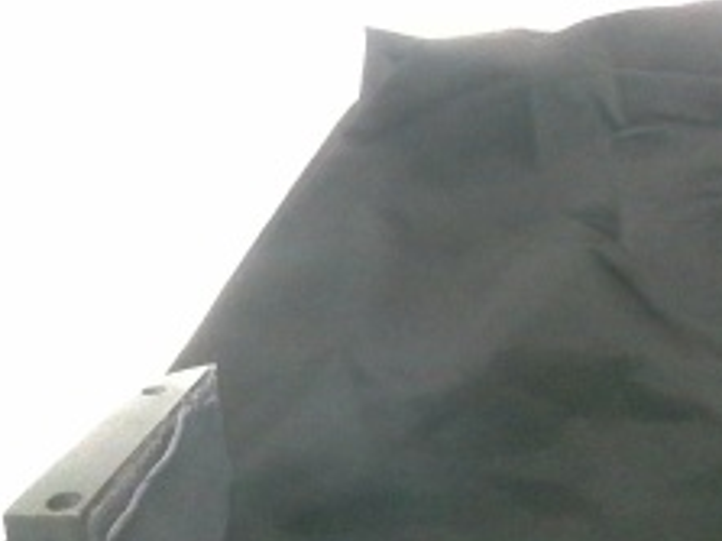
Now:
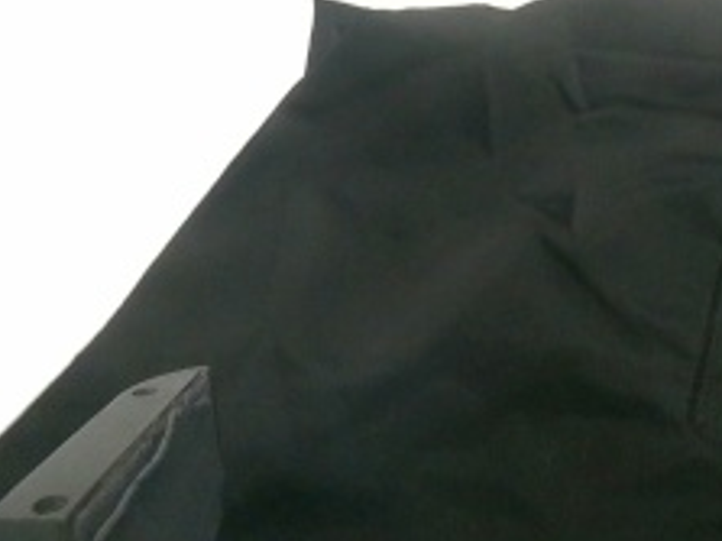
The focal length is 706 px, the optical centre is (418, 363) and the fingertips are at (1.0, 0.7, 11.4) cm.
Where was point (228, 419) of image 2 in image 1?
[303, 429]
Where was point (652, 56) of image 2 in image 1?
[681, 72]
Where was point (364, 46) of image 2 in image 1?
[415, 73]
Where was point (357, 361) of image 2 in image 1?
[424, 371]
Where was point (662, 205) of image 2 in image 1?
[702, 216]
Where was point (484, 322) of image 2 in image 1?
[540, 332]
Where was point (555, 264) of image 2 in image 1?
[604, 274]
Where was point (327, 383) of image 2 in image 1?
[397, 393]
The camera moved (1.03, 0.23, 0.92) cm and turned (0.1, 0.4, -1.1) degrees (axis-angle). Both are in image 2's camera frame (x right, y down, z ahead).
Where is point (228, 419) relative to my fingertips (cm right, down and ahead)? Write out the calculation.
In image 1: (303, 429)
Lens distortion: small
Corrected for the turn = (303, 429) rotated by (-0.1, -0.4, 1.1) degrees = (297, 428)
Parallax in x = 297 - 228 = 69 px
Pixels from centre = 297 - 418 = -121 px
Depth = (focal length * move right - pixels from centre * move ahead) / parallax = (706 * 1.03 - (-121) * 0.92) / 69 = (727.18 - (-111.32)) / 69 = 838.5 / 69 = 12.2 cm
Right of the camera = (x - centre x) * depth / focal length = (228 - 418) * 12.2 / 706 = -3.3 cm
Down from the camera = (y - centre y) * depth / focal length = (419 - 363) * 12.2 / 706 = 1.0 cm
From the fingertips = (right, down, depth) - fingertips = (-3.3, 1.0, 12.2) - (1.0, 0.7, 11.4) = (-4.3, 0.3, 0.8) cm
Between the fingers? maybe
